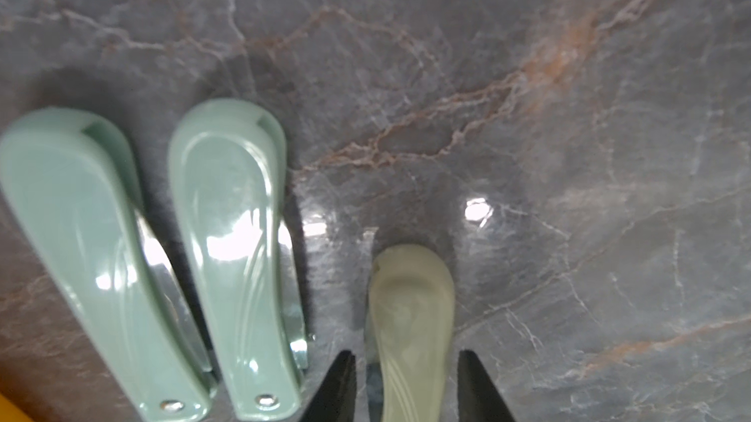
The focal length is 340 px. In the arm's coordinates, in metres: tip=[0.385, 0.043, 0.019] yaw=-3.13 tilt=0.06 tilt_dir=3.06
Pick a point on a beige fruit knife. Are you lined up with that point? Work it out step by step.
Beige fruit knife: at (400, 344)
Spot straight below the gripper: (404, 371)
Error right in the picture ≈ -0.001 m
Error up in the picture ≈ 0.013 m
Picture right, in the arm's axes = (cos(yaw), sin(yaw)) = (cos(-3.13), sin(-3.13)) = (-1.000, -0.012)
Picture up, in the arm's axes = (-sin(yaw), cos(yaw)) = (0.012, -1.000)
Move = error right × picture right + error up × picture up = -0.001 × (-1.000, -0.012) + 0.013 × (0.012, -1.000) = (0.001, -0.013) m
Goal = tip + move = (0.385, 0.043) + (0.001, -0.013) = (0.386, 0.030) m
Length of the move = √(0.001² + (-0.013)²) = 0.013 m
Lined up (within 0.02 m)? 0.013 < 0.02, so yes
